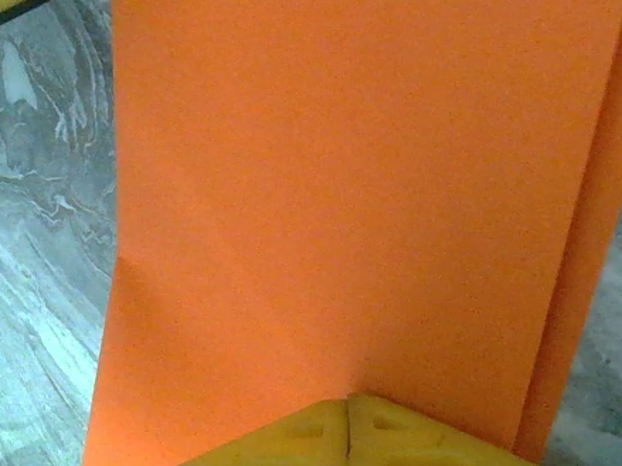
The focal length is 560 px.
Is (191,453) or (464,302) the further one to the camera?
(191,453)

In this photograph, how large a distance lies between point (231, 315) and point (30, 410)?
181 mm

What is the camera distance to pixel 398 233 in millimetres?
76

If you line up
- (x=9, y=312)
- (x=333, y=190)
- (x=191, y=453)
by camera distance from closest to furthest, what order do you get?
(x=333, y=190) < (x=191, y=453) < (x=9, y=312)

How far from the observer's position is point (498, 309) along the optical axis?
0.224 ft

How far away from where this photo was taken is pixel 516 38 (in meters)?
0.06

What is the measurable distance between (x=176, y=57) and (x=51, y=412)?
17.7 centimetres

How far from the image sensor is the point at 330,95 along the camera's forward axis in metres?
0.08

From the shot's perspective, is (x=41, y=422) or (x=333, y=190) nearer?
(x=333, y=190)

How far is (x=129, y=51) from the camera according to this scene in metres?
0.11

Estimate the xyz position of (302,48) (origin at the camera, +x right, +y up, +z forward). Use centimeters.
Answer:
(-0.1, 2.7, 8.0)

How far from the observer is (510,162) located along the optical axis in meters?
0.06

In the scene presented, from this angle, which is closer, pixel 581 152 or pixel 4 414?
pixel 581 152

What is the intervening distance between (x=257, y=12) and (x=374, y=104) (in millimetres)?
26

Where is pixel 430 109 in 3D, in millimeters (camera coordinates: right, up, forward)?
(15, 15, 68)

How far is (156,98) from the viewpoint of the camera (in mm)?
109

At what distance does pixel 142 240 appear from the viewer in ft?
0.41

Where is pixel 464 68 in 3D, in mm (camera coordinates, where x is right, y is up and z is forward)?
(18, 19, 64)

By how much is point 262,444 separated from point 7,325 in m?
0.20

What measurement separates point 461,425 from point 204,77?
0.07 metres

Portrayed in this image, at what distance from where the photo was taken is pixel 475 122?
0.211 ft

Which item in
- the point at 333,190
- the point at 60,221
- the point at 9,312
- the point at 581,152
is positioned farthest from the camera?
the point at 9,312
